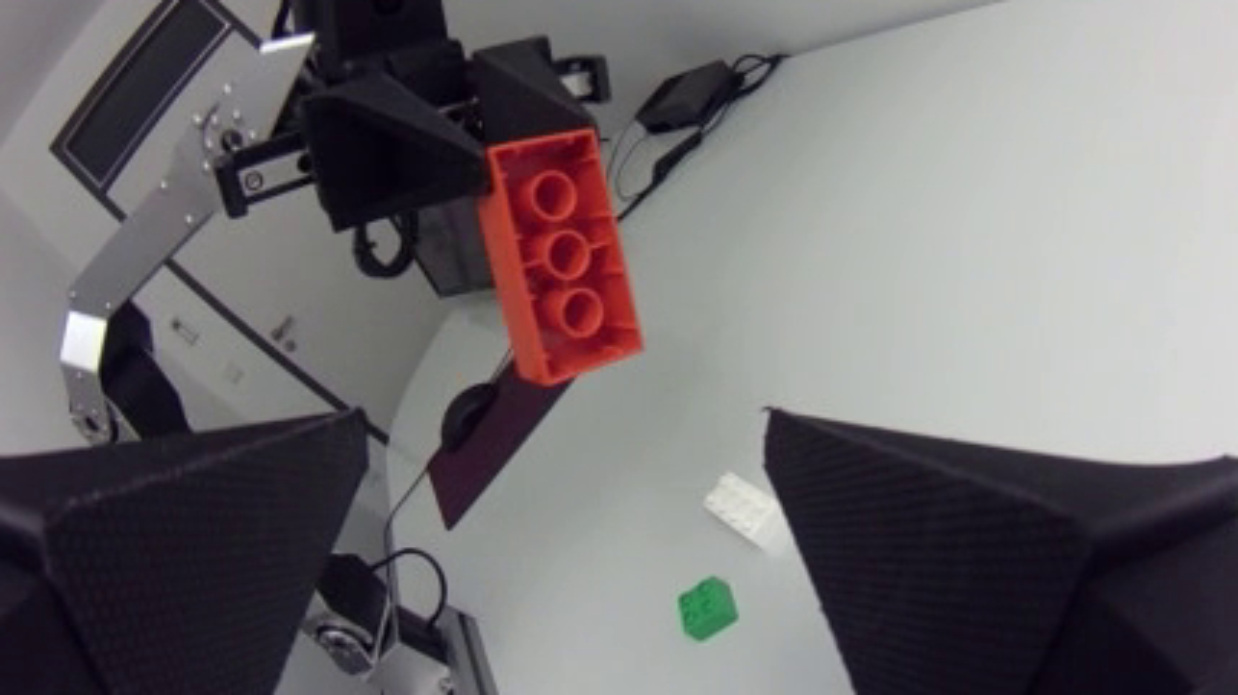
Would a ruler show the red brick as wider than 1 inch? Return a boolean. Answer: True
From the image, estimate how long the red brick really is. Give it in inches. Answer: close to 2.6 inches
